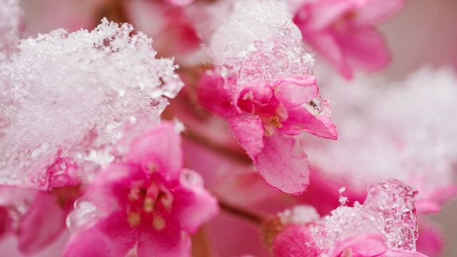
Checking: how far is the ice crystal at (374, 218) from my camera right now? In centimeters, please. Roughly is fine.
It's roughly 11 centimeters from the lens.

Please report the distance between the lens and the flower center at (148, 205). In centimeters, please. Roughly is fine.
Its depth is about 11 centimeters.

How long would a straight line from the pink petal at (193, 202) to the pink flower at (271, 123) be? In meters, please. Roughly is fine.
~0.01 meters

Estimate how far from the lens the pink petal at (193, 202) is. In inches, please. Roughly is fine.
I'd estimate 4 inches.

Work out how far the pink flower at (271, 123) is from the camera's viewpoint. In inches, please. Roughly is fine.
It's roughly 4 inches from the lens.

